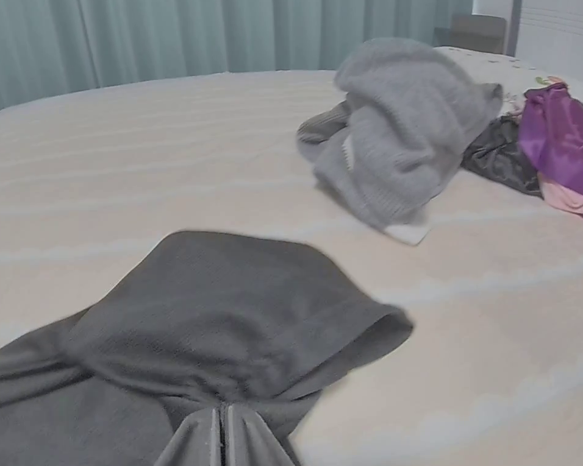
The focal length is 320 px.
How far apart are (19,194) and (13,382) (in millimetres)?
272

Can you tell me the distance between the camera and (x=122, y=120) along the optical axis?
48.8 centimetres

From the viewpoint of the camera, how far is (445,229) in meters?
0.25

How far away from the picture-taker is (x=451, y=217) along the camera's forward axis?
0.861 feet

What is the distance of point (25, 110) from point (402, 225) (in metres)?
1.13

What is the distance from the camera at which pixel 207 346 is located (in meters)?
0.11

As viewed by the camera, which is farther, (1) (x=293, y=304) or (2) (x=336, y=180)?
(2) (x=336, y=180)

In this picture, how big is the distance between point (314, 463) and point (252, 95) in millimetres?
633

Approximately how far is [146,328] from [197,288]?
0.093 ft

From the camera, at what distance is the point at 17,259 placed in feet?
0.59

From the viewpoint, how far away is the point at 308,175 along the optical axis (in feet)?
1.00

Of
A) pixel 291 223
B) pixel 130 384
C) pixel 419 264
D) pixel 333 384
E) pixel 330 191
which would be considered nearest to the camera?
pixel 130 384

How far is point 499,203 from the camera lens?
29.0cm

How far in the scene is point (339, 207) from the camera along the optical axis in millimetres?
257

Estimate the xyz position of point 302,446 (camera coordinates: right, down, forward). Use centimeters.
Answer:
(0.8, 8.2, 10.9)

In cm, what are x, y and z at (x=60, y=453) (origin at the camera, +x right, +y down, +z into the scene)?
(-8.3, 8.5, 8.1)

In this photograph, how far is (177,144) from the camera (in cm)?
37.5

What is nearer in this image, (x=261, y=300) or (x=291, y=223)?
(x=261, y=300)

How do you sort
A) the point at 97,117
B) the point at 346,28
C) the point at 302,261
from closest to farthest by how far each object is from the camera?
the point at 302,261, the point at 97,117, the point at 346,28

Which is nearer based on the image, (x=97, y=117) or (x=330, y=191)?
(x=330, y=191)

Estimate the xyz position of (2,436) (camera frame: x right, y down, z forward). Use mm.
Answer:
(-113, 85, 78)

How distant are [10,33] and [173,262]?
5.493 feet

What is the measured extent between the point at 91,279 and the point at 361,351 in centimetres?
16.5
